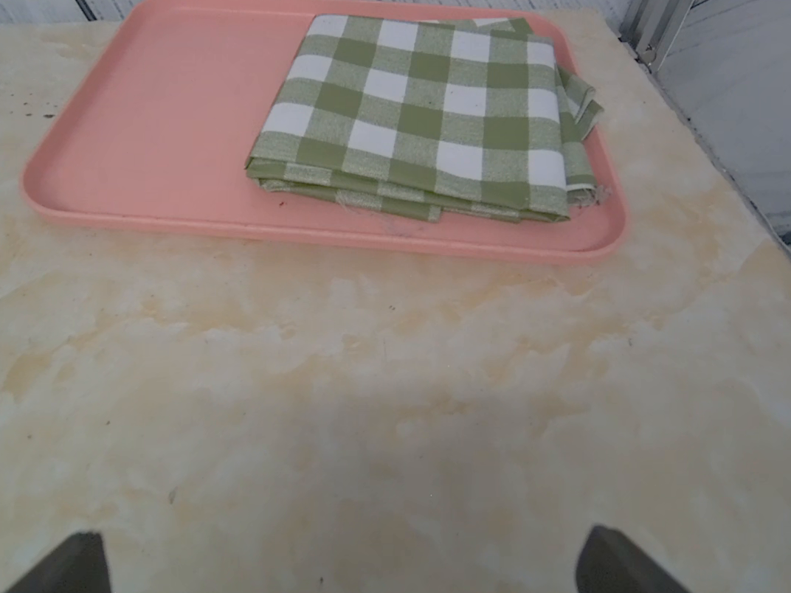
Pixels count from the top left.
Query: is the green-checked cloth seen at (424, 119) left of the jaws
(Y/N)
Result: N
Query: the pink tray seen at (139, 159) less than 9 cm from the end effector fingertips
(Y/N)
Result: N
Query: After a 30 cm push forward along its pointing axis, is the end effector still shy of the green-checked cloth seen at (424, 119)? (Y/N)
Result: N
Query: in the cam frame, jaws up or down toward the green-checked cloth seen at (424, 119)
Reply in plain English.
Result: For pointing at the green-checked cloth seen at (424, 119), the required shift in the wrist image is up.
